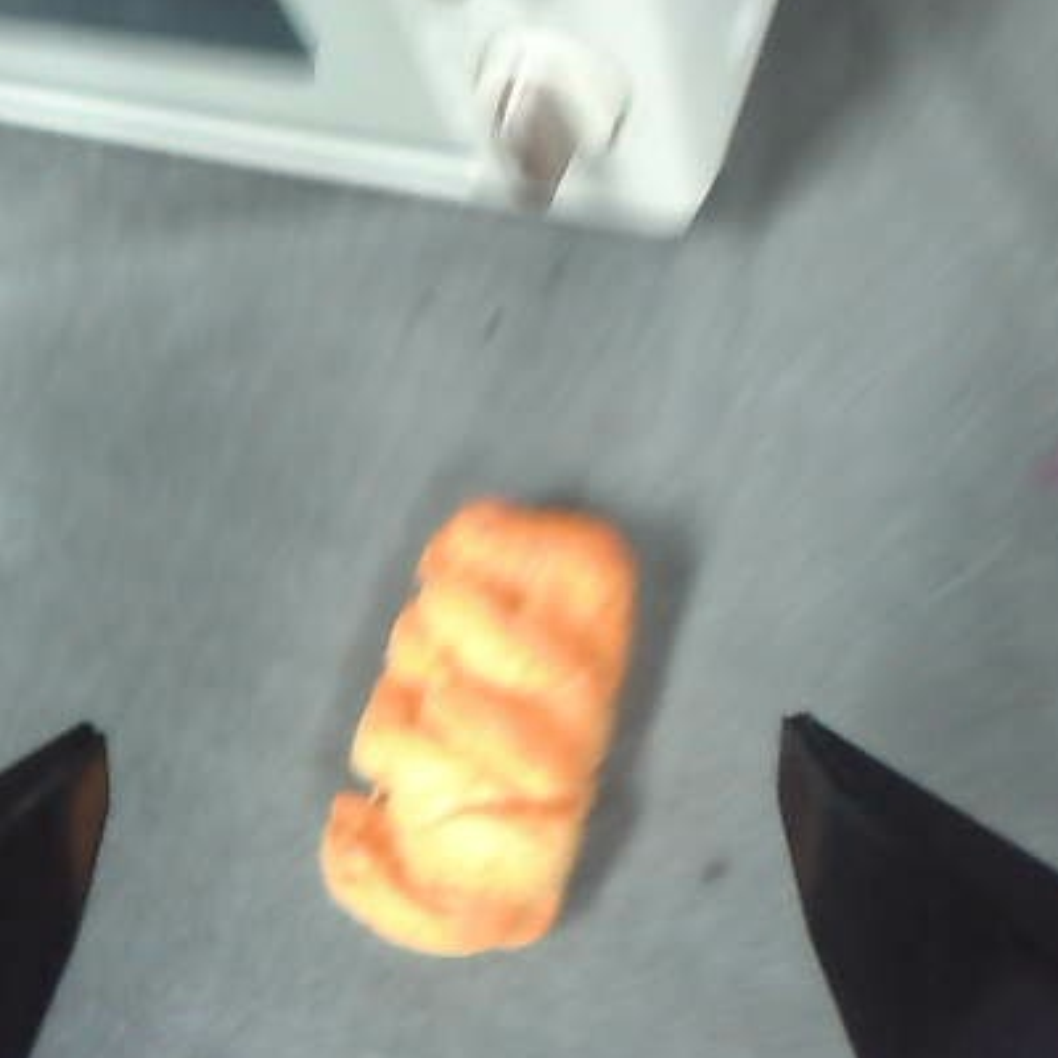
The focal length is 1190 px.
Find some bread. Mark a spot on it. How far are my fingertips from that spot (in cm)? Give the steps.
Where the fingertips would meet: pixel (451, 759), depth: about 12.3 cm
Bread: pixel (488, 720), depth: about 28.0 cm
Forward = object depth - fingertip depth = 28.0 - 12.3 = 15.7 cm
Right of the fingertips: about 1.0 cm
Down from the fingertips: about 2.9 cm
Total distance = sqrt(forward^2 + right^2 + down^2) = sqrt(15.7^2 + 1.0^2 + 2.9^2) = 16.0 cm
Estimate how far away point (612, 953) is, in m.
0.29
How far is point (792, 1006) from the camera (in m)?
0.27
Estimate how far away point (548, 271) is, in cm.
36.0
